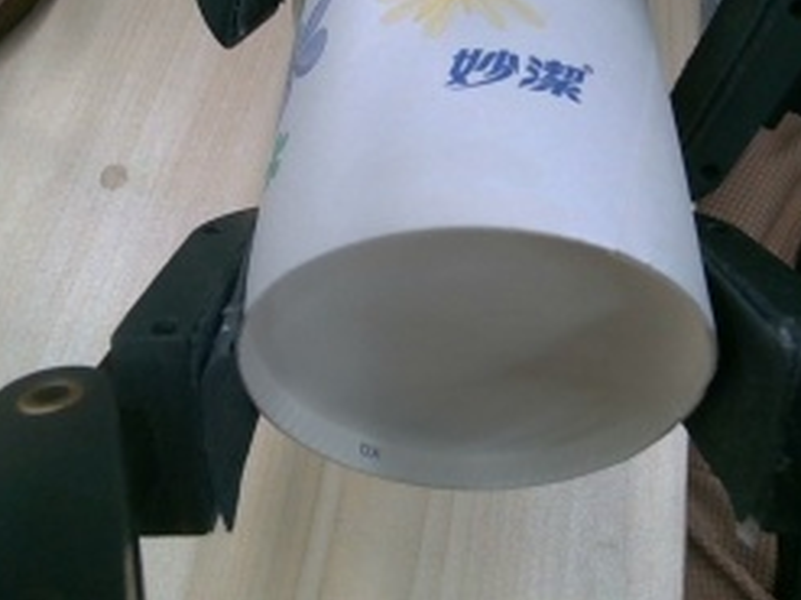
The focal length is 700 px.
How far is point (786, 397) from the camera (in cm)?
6.5
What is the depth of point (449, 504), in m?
0.153
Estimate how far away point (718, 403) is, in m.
0.077
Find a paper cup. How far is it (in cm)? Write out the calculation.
Pixel: (475, 345)
Edges: (274, 155), (679, 155)
Size in pixels = 679 - 274 = 405 px
Physical size ≈ 4.2 cm
Depth = focal length * physical size / size in pixels = 700 * 4.2 / 405 = 7.3 cm
